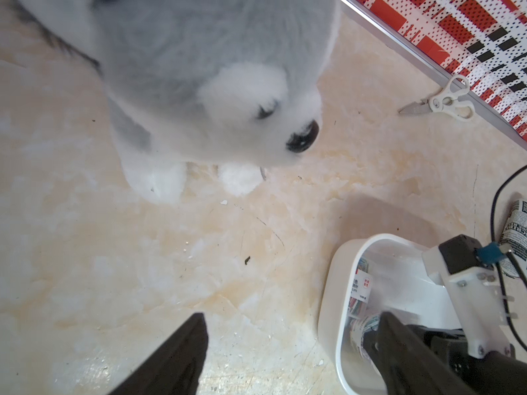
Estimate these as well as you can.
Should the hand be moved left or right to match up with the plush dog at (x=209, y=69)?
left

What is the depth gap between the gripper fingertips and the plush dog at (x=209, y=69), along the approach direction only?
around 15 mm

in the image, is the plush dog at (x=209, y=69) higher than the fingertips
yes

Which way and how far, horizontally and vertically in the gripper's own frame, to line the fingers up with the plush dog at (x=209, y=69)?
left 25 mm and up 90 mm

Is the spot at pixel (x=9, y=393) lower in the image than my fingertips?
yes

